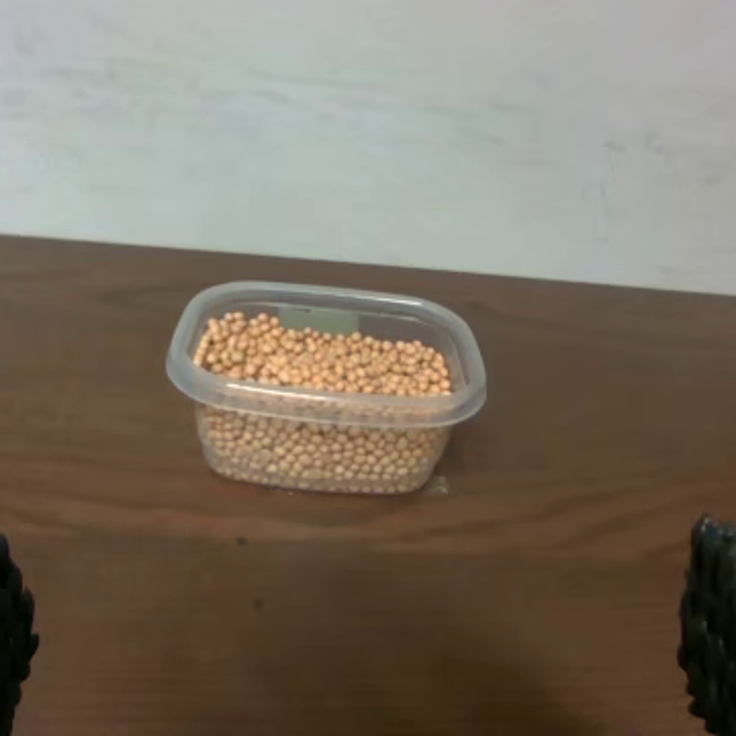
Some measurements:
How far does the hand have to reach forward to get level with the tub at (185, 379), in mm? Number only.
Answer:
204
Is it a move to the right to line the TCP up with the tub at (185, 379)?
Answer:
No.
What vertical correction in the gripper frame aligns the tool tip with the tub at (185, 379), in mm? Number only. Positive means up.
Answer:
-63
